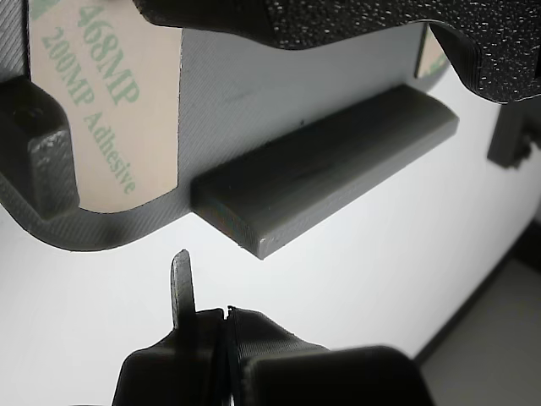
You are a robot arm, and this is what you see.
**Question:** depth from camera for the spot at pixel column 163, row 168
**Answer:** ~11.3 cm.

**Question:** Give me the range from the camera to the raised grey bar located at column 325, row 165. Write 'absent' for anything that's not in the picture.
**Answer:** ~13.5 cm.

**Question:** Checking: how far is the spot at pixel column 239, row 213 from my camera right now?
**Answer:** ~11.8 cm.

